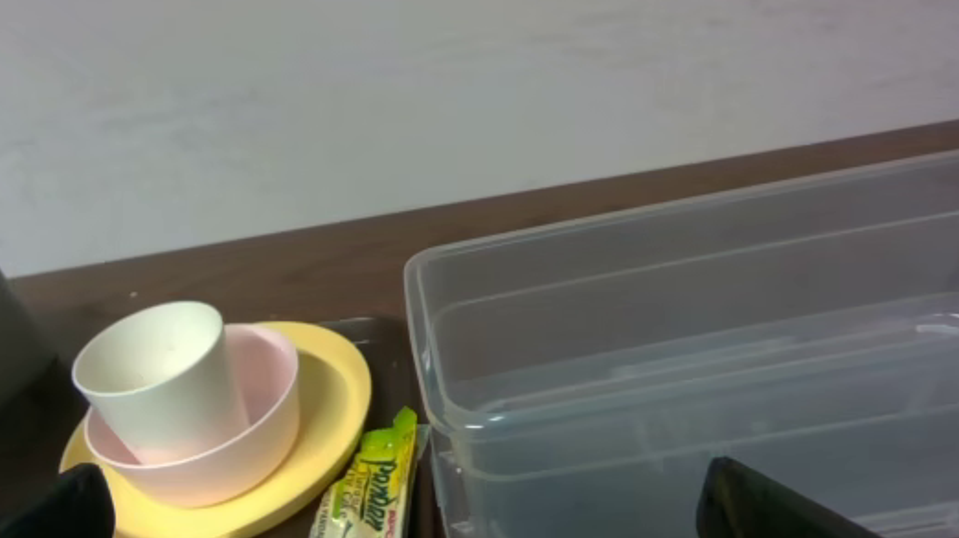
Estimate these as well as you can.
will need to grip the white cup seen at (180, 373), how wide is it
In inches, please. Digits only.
2.5
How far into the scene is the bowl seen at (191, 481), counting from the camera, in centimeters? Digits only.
29.5
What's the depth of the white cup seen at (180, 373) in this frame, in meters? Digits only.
0.275
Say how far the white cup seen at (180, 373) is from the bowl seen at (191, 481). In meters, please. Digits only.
0.060
